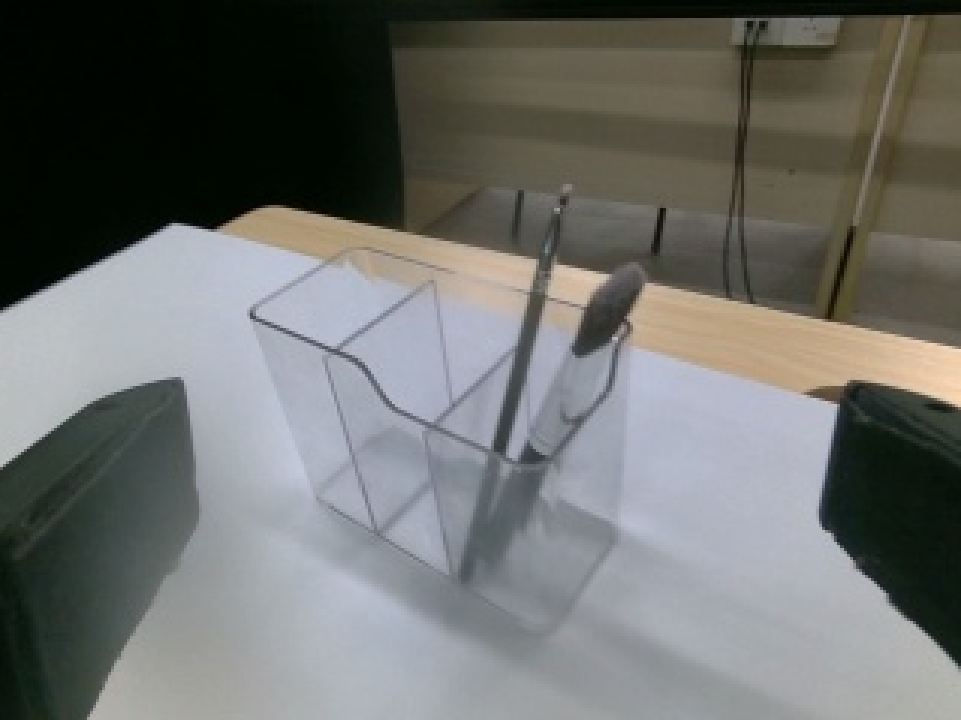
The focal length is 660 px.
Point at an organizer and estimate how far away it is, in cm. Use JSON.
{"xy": [390, 332], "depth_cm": 24.2}
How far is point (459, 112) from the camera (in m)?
1.595
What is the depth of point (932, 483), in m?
0.072
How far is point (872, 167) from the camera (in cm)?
120.4
